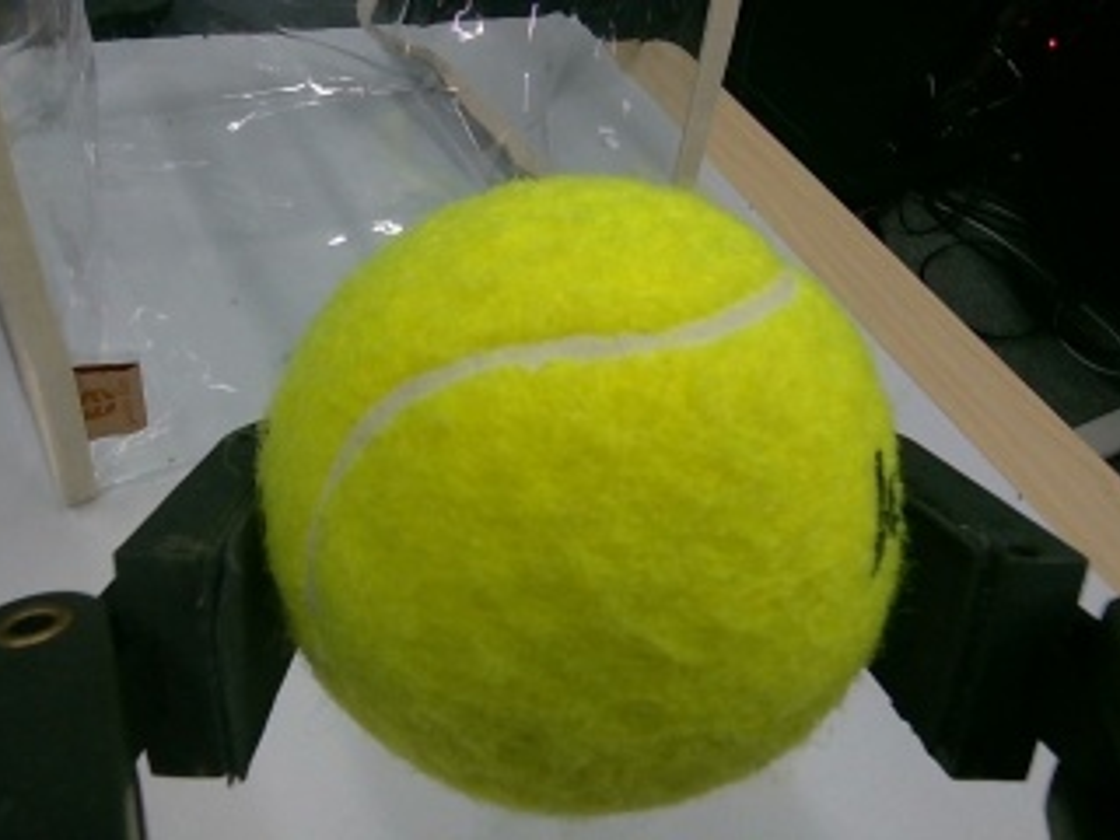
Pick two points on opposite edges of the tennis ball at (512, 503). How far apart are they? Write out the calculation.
Real size ≈ 5.9 cm
Edges: (266, 534), (895, 456)
Size in pixels = √((895 - 266)² + (534 - 456)²) = 634 px
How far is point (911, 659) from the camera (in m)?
0.08
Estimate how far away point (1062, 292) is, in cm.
147.1
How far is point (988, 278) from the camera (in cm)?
155.9
